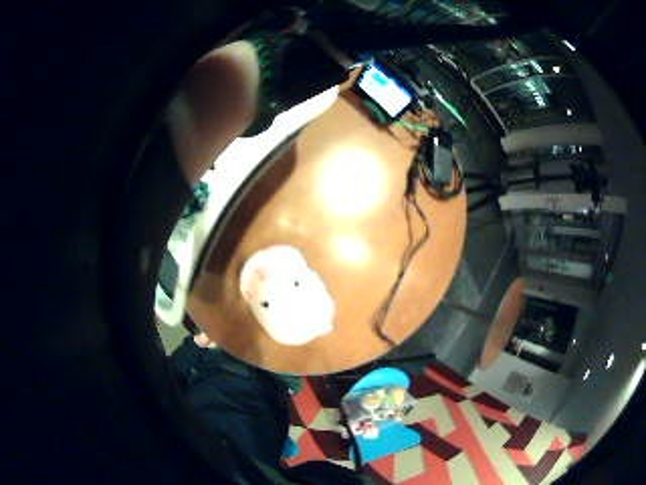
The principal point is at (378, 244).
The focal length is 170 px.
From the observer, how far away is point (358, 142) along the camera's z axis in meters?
0.285

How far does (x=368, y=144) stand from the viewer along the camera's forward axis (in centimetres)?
29.6
